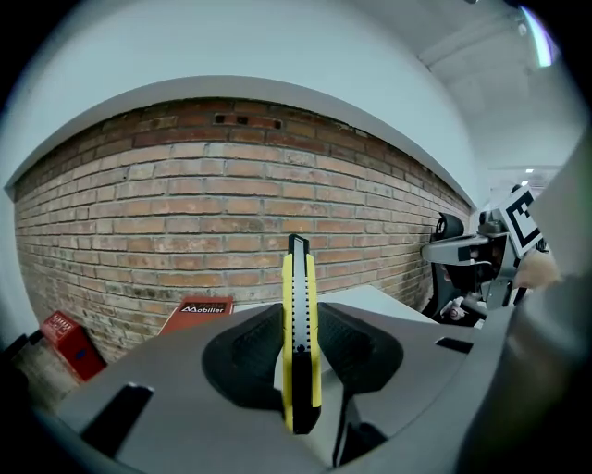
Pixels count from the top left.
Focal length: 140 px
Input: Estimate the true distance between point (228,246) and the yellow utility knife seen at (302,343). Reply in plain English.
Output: approx 38.2 cm
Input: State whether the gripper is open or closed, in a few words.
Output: Closed around an object.
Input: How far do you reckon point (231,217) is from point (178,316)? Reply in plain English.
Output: 32.3 cm or so.
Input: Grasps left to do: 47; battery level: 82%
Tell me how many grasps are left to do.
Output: There are 47 grasps left to do.
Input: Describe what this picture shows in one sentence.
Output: A fisheye view from a gripper shows its black fingers holding a yellow utility knife in front of a brick wall, with red boxes at the lower left and some equipment at the right.
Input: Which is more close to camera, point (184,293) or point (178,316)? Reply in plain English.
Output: That would be point (178,316).
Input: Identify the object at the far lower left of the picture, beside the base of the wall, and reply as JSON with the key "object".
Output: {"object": "red box"}
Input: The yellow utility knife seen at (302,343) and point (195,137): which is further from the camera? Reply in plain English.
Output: That's point (195,137).
